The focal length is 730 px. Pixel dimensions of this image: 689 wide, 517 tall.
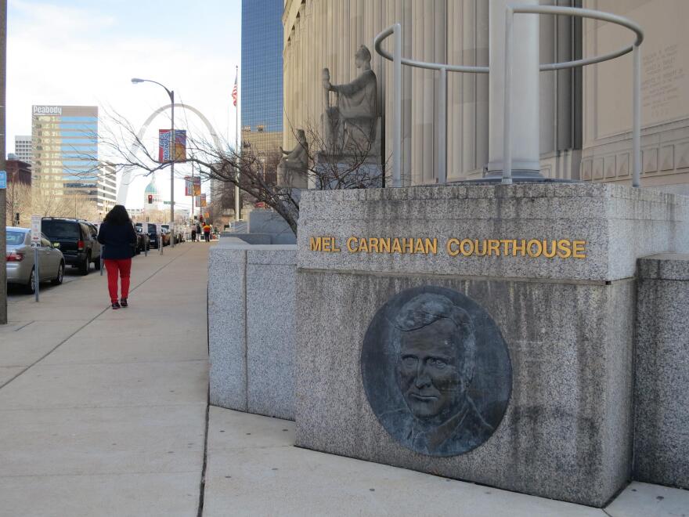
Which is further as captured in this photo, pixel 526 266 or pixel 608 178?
pixel 608 178

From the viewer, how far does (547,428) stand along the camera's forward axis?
4137 millimetres

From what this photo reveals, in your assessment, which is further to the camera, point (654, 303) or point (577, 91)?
point (577, 91)

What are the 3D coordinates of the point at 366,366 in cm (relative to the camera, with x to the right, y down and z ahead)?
(14, 70, 474)

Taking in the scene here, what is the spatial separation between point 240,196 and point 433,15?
26.5 feet

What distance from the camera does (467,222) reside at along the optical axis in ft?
14.2

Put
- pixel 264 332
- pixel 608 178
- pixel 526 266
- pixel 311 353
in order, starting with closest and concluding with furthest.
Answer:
pixel 526 266 < pixel 311 353 < pixel 264 332 < pixel 608 178

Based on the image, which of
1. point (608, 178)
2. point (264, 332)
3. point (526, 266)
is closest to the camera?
point (526, 266)

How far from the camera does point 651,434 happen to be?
4.40 meters

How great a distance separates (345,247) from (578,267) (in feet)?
4.93

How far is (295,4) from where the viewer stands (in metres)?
52.2

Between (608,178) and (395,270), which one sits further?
(608,178)

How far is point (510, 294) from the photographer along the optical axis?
4.24m

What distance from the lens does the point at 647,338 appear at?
438 cm

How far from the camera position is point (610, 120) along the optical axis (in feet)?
37.1

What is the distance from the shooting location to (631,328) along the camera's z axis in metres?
4.36

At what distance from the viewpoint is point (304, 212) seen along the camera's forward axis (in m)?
4.97

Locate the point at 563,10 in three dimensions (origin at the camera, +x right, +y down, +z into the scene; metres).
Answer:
(1.32, -1.50, 4.44)

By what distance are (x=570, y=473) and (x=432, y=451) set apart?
0.83 metres

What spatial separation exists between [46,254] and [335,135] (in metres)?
7.72

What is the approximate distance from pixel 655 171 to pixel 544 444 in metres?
6.86

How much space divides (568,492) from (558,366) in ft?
2.31

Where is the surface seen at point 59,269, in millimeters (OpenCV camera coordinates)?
(-7365, 273, 18938)
